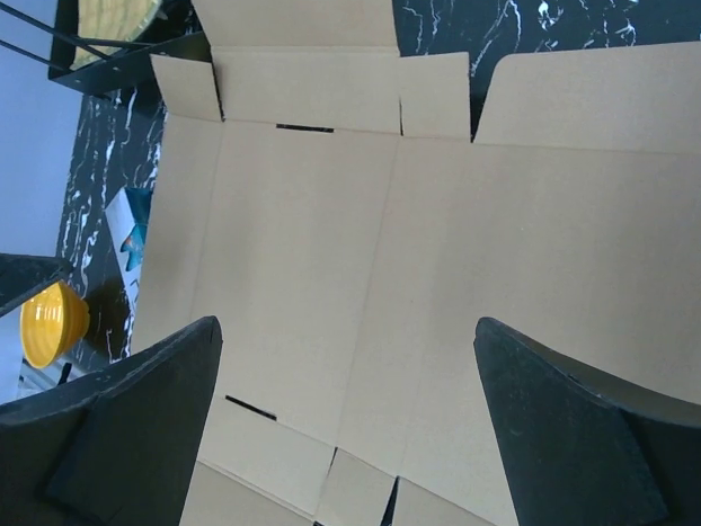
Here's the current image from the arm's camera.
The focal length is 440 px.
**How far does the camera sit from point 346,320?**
362 millimeters

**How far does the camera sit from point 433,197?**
329 millimeters

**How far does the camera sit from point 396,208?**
346 millimeters

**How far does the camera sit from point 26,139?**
641 millimeters

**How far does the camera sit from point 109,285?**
578 millimeters

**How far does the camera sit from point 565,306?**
272 millimeters

